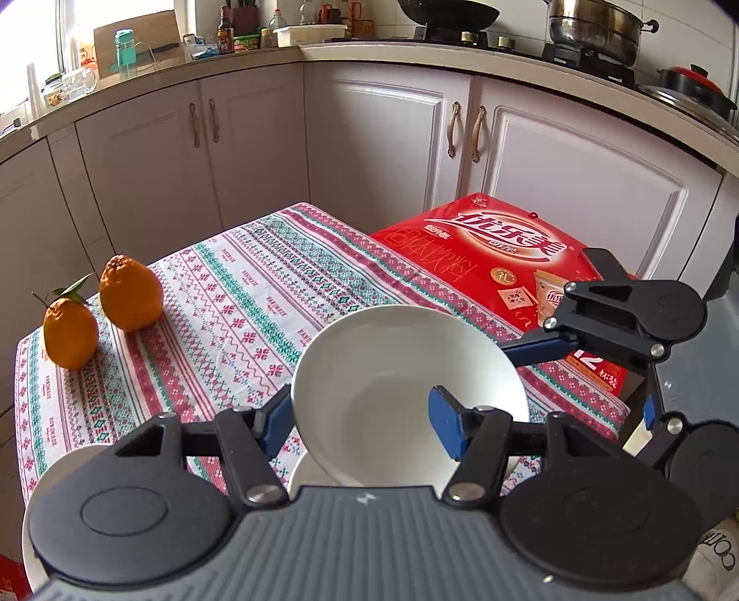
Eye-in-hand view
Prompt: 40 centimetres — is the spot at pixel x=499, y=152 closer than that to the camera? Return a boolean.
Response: false

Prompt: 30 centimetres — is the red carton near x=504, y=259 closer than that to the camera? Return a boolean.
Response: false

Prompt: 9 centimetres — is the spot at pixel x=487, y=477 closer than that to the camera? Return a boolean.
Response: true

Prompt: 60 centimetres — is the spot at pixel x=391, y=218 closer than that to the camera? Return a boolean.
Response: false

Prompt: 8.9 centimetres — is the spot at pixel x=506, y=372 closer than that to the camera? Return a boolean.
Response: false

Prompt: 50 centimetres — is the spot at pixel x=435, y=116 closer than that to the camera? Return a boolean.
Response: false

